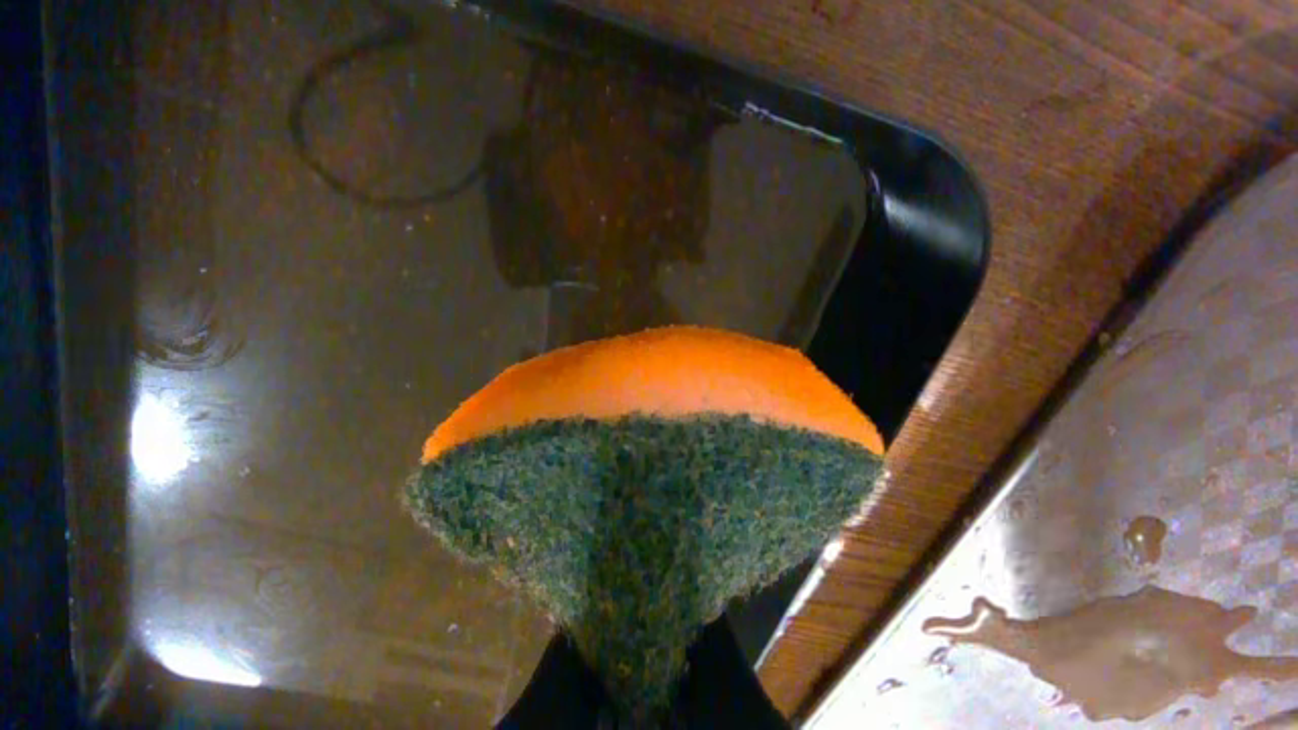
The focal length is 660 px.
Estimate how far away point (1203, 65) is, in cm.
14.9
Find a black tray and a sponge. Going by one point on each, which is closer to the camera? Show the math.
Black tray: at (899, 303), depth ≈ 16.9 cm
Sponge: at (652, 467), depth ≈ 6.9 cm
Depths: 6.9 < 16.9
Closer to the camera: sponge
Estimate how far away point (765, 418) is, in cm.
7.0
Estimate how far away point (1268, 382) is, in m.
0.188
